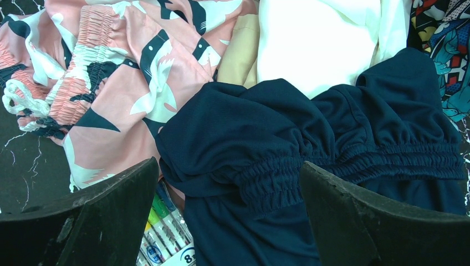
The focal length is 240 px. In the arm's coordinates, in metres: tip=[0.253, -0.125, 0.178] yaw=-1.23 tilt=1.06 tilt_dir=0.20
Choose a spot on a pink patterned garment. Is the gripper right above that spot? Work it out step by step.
Pink patterned garment: pixel (108, 64)
Going straight down, the gripper lands at: (211, 167)
Gap right in the image ≈ -0.102 m
Gap up in the image ≈ 0.107 m
Image right, in the arm's axes = (cos(yaw), sin(yaw)) = (cos(-1.23), sin(-1.23)) = (0.334, -0.942)
Image up, in the arm's axes = (-sin(yaw), cos(yaw)) = (0.942, 0.334)
Move = gap right · image right + gap up · image up = -0.102 · (0.334, -0.942) + 0.107 · (0.942, 0.334) = (0.067, 0.132) m
Target = tip + move = (0.253, -0.125) + (0.067, 0.132) = (0.320, 0.007) m
Length of the move = √(0.067² + 0.132²) = 0.148 m
Lined up (within 0.02 m)? 0.148 ≥ 0.02, so no
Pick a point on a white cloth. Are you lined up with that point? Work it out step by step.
White cloth: pixel (322, 36)
Going straight down, the gripper lands at: (211, 167)
Gap right in the image ≈ 0.142 m
Gap up in the image ≈ 0.163 m
Image right, in the arm's axes = (cos(yaw), sin(yaw)) = (cos(-1.23), sin(-1.23)) = (0.334, -0.942)
Image up, in the arm's axes = (-sin(yaw), cos(yaw)) = (0.942, 0.334)
Move = gap right · image right + gap up · image up = 0.142 · (0.334, -0.942) + 0.163 · (0.942, 0.334) = (0.201, -0.079) m
Target = tip + move = (0.253, -0.125) + (0.201, -0.079) = (0.454, -0.204) m
Length of the move = √(0.201² + (-0.079)²) = 0.216 m
Lined up (within 0.02 m)? 0.216 ≥ 0.02, so no
